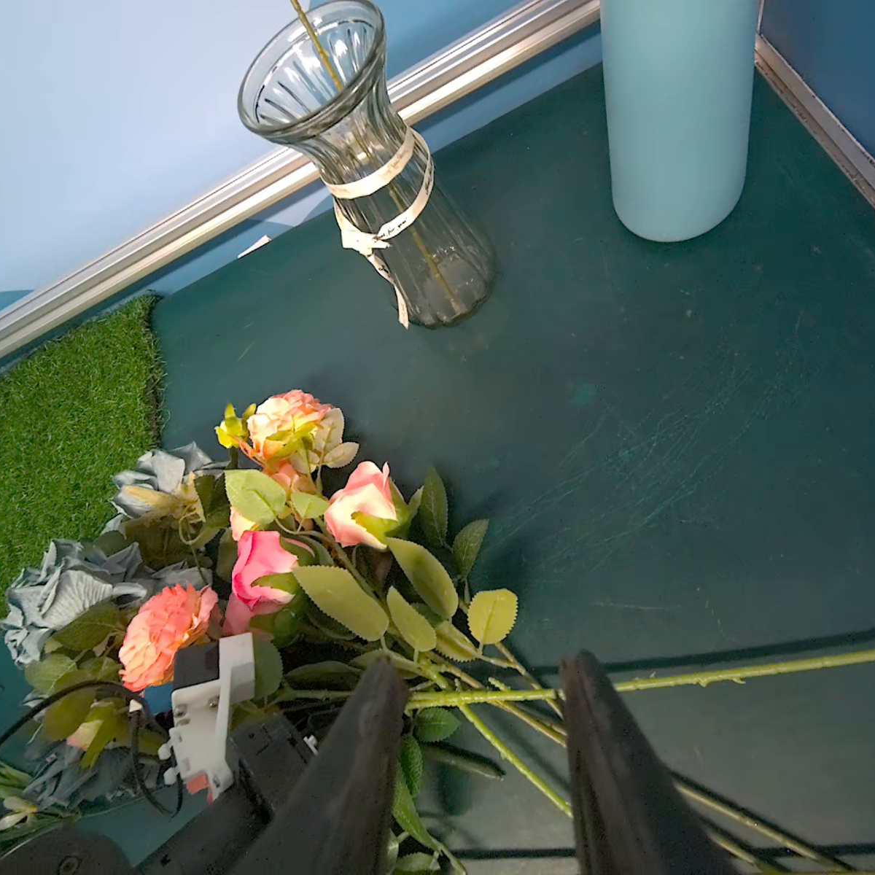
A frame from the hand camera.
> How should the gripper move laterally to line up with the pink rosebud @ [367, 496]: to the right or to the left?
left
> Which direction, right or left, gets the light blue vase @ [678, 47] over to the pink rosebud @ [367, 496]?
left
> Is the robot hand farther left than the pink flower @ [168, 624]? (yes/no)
No
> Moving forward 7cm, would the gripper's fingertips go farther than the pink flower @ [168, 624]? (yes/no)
No
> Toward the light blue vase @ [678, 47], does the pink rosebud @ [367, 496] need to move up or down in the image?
up
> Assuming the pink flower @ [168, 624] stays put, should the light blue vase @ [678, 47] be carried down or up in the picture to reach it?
down
